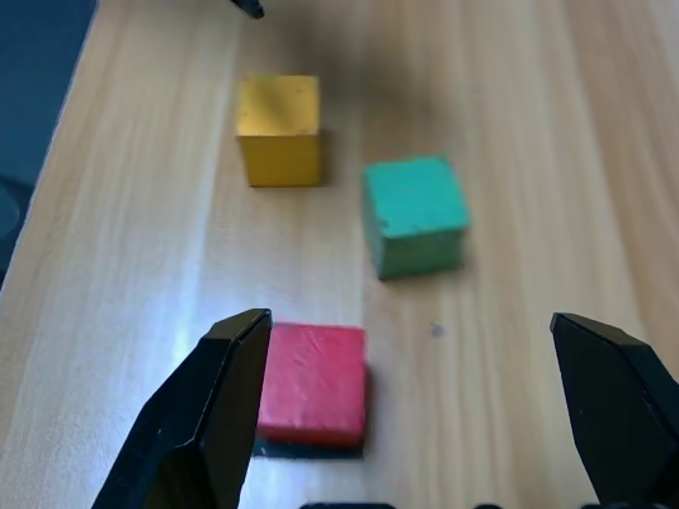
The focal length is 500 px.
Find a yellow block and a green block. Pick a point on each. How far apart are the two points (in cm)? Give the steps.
Yellow block: at (279, 107), depth ≈ 25.1 cm
Green block: at (415, 210), depth ≈ 22.7 cm
Gap in the image plane ≈ 8.7 cm
Depth gap = 25.1 − 22.7 = 2.4 cm
Distance = √(gap in the image plane² + depth gap²) = √(8.7² + 2.4²) = 9.0 cm
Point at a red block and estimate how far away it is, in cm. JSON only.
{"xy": [314, 396], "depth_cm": 19.0}
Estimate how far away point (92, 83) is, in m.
0.293
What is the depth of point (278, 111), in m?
0.250
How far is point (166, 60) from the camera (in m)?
0.305
